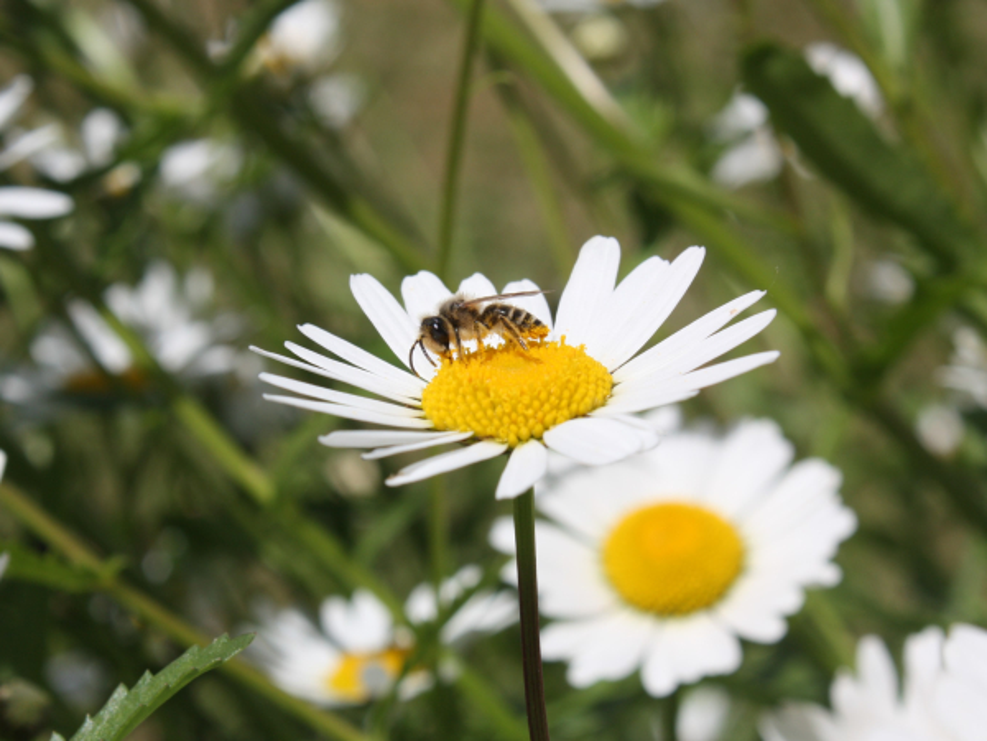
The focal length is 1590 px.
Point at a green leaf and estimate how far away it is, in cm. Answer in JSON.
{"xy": [854, 150], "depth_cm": 17.2}
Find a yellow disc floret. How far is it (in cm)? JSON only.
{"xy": [515, 391], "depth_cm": 12.7}
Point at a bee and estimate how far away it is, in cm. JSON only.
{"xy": [476, 325], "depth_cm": 15.2}
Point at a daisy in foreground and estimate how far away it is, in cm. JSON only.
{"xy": [518, 381], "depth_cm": 12.9}
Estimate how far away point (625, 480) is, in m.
0.201
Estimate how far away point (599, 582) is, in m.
0.186
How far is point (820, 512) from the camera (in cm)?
17.6
